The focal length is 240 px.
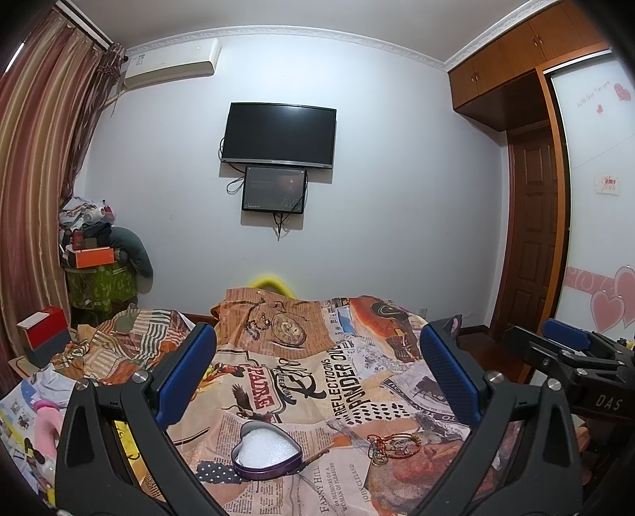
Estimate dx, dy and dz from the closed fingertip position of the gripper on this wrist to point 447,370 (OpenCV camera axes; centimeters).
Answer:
(5.5, 1.3, -4.6)

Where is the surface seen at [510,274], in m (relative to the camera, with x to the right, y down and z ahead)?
(1.733, 0.164, 1.692)

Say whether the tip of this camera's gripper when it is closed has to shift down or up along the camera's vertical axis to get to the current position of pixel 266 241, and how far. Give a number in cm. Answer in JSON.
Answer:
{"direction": "up", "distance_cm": 13.3}

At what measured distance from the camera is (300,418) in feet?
1.221

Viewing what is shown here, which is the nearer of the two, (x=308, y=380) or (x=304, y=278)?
(x=308, y=380)

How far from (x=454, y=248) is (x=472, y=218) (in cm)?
32.7

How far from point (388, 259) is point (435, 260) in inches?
16.91

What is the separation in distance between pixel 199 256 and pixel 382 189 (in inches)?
53.51

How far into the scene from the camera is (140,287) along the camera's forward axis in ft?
4.897

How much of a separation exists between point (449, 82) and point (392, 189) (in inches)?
51.54

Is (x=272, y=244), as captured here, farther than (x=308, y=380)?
Yes

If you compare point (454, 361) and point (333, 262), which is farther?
point (333, 262)

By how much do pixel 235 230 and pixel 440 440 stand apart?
155.4 cm

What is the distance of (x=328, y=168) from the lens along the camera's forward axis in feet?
4.977

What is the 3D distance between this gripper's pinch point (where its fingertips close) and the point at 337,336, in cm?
75.7

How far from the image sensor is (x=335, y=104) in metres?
1.508

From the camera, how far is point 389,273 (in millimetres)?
1746

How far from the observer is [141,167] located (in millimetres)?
1371

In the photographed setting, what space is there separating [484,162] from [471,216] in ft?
1.842

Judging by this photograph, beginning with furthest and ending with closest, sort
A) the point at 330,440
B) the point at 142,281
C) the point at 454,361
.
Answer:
the point at 142,281
the point at 330,440
the point at 454,361

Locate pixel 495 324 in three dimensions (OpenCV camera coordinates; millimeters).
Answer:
(1706, 662, 1832)

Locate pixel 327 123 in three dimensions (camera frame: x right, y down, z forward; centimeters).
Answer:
(5.9, -88.4, 145.7)

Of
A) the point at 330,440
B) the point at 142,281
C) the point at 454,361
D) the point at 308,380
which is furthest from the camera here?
the point at 142,281

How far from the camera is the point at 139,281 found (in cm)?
148.6

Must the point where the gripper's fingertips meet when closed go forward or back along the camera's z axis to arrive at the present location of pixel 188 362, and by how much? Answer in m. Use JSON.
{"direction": "back", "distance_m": 0.047}

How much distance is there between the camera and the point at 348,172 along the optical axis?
1.594m

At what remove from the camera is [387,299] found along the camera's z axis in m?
1.776
